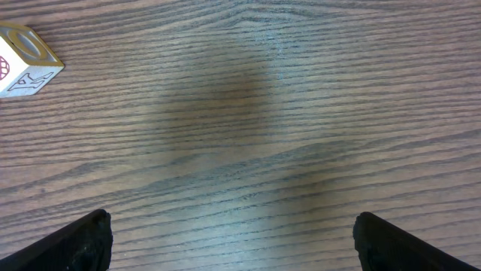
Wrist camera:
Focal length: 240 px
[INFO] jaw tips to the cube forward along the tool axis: 2.5 inches
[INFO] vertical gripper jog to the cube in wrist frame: 2.0 inches up
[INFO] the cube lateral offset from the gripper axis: 4.4 inches to the left
